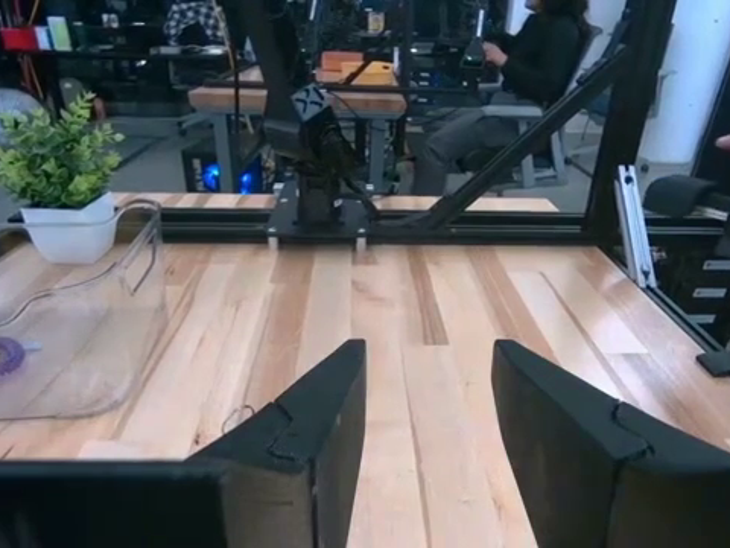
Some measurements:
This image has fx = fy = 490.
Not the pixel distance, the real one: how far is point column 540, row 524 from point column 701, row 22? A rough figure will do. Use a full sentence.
From point column 540, row 524 to point column 701, row 22 it is 3.8 m.
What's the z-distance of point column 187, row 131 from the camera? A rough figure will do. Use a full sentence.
The range from the camera to point column 187, row 131 is 4.1 m.
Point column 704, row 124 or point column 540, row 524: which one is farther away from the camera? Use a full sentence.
Between point column 704, row 124 and point column 540, row 524, the one lying at greater depth is point column 704, row 124.
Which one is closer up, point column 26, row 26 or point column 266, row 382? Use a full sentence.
Out of point column 26, row 26 and point column 266, row 382, closest to the camera is point column 266, row 382.
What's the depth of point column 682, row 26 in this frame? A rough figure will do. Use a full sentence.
In this image, the depth of point column 682, row 26 is roughly 3.1 m.
